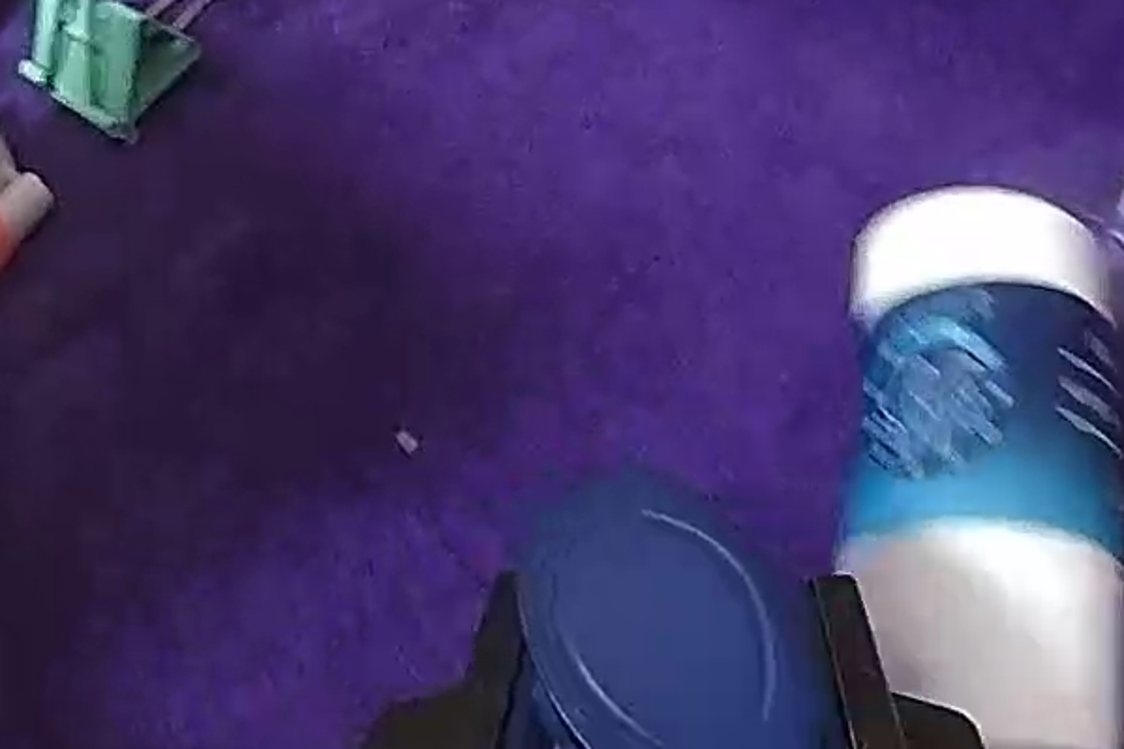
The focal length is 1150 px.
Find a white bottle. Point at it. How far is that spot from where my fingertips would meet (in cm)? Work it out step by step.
Where the fingertips would meet: pixel (685, 633), depth ~ 12.9 cm
White bottle: pixel (980, 526), depth ~ 12.9 cm
Forward = object depth - fingertip depth = 12.9 - 12.9 = 0.0 cm
Right of the fingertips ~ 3.4 cm
Down from the fingertips ~ -1.2 cm
Distance = sqrt(forward**2 + right**2 + down**2) = sqrt(0.0**2 + 3.4**2 + (-1.2)**2) = 3.6 cm
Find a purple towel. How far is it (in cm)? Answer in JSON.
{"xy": [500, 203], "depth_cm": 19.9}
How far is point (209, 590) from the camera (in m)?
0.168
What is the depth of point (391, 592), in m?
0.166
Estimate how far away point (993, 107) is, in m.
0.193
